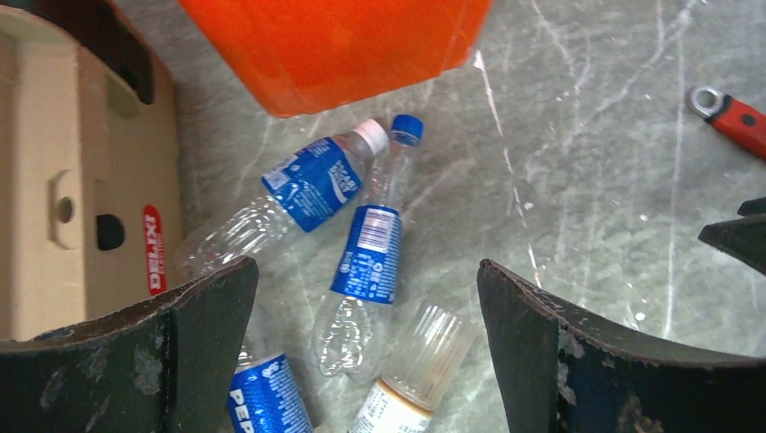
1. By how much, and which way, is the red-handled wrench off to the side of the gripper? Tell me briefly.
Best guess: 35.5 centimetres to the right.
2. Operator question: is the blue-capped bottle seen at (264,403) to the gripper's left in this view?
yes
3. Estimate how far from the lens the red-handled wrench is. Answer in a sentence.
The camera is 38.0 centimetres from the red-handled wrench.
